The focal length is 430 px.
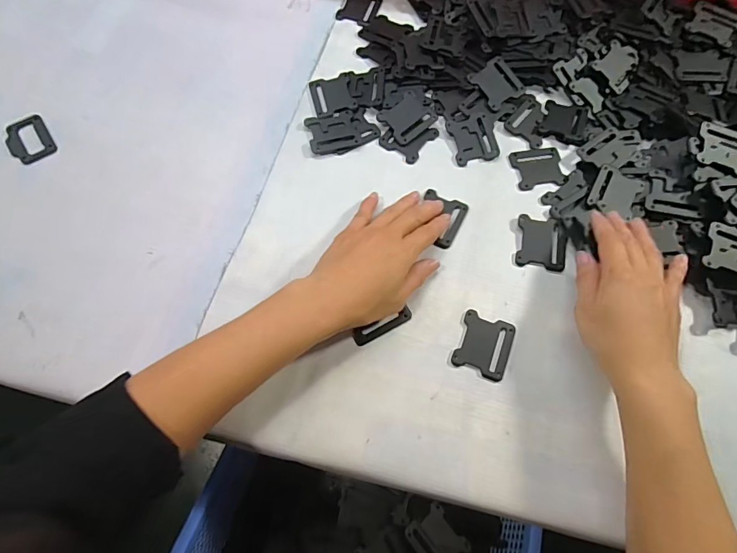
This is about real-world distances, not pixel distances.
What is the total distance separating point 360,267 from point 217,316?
137 mm

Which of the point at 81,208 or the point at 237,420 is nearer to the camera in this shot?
the point at 237,420

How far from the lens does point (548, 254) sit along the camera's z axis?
395mm

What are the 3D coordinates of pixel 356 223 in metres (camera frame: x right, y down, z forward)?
(-0.011, -0.046, 0.376)

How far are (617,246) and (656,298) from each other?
0.053m

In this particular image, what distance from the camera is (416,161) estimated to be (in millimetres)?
434

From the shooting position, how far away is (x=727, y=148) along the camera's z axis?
1.321ft

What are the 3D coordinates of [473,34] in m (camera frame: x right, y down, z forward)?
(0.114, -0.264, 0.470)

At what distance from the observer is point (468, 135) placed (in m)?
0.440

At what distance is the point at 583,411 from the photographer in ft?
1.146

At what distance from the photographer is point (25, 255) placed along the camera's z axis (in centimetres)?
39.1

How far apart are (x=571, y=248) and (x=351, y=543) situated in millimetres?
345

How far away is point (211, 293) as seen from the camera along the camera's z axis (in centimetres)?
37.7

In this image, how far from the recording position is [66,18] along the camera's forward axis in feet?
1.662

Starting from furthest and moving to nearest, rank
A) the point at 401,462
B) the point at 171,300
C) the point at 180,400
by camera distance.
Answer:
the point at 171,300, the point at 401,462, the point at 180,400

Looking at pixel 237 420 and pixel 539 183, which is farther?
pixel 539 183

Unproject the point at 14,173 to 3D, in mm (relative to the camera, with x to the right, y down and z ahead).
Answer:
(-346, -101, 420)

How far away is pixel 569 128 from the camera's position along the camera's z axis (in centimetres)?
44.2

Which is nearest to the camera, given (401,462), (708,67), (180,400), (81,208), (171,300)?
(180,400)

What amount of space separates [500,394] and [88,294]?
1.182 ft

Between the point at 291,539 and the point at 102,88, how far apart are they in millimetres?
498

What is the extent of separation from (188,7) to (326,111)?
0.237m
